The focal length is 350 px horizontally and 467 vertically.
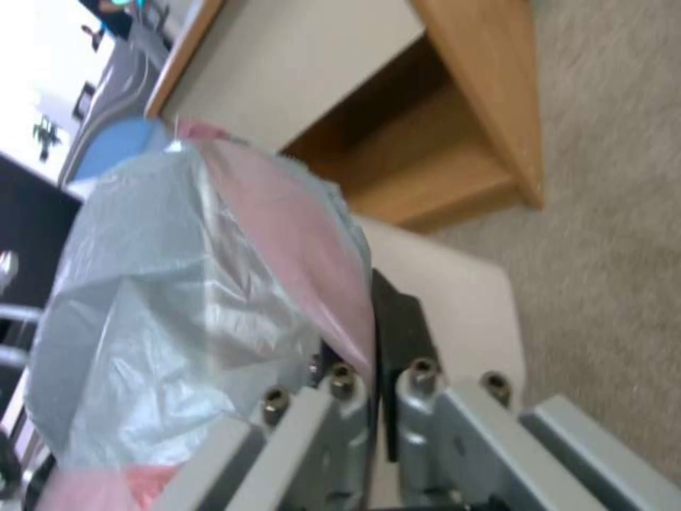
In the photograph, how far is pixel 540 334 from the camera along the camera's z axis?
0.44m

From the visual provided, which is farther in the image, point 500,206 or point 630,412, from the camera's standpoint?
point 500,206

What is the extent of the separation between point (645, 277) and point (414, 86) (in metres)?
0.46

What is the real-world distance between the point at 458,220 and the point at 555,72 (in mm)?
234

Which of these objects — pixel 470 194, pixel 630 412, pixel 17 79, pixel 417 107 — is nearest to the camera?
pixel 630 412

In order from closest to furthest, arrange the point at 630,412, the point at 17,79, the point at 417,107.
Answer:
1. the point at 630,412
2. the point at 417,107
3. the point at 17,79

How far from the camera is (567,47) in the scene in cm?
55.9

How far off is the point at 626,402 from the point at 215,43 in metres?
0.54

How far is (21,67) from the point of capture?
4.24 meters

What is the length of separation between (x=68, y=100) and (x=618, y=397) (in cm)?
615.6

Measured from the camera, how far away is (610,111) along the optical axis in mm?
476

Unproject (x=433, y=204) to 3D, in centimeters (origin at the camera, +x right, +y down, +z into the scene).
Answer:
(14.5, -6.3, 56.1)

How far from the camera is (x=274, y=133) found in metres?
0.50

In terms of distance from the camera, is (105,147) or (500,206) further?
(105,147)

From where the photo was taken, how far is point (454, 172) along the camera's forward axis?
1.803 ft

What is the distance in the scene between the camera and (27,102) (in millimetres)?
4330

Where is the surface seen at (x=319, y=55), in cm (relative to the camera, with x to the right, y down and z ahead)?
(-2.8, -17.1, 39.2)

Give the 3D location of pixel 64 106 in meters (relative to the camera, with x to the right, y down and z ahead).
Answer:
(-3.819, -1.522, 4.627)

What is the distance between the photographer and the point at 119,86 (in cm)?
449.0

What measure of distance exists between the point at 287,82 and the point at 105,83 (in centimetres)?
530.4

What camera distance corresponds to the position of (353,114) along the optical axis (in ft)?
2.70

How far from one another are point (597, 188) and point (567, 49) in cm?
21.4

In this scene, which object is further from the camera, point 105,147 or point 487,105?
point 105,147
